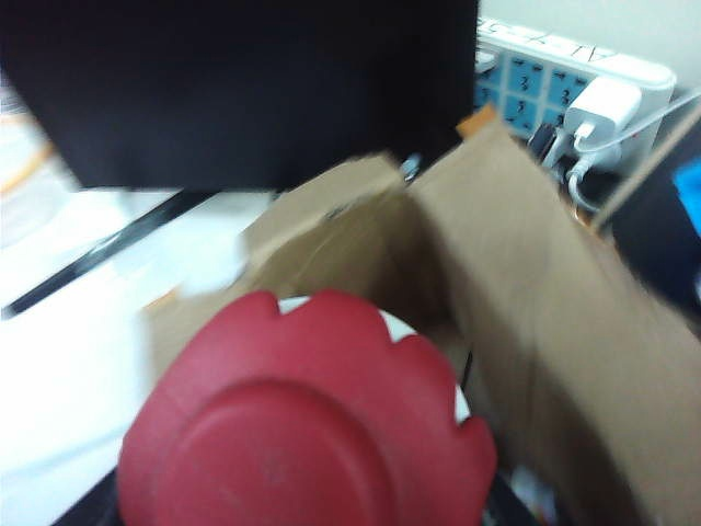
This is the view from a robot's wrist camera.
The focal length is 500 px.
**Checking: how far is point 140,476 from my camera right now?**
3.0 inches

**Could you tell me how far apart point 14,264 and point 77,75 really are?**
8.7 inches

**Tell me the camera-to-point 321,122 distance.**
14.2 inches

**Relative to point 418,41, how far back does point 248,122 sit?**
2.6 inches

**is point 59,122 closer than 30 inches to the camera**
yes

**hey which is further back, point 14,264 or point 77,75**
point 14,264

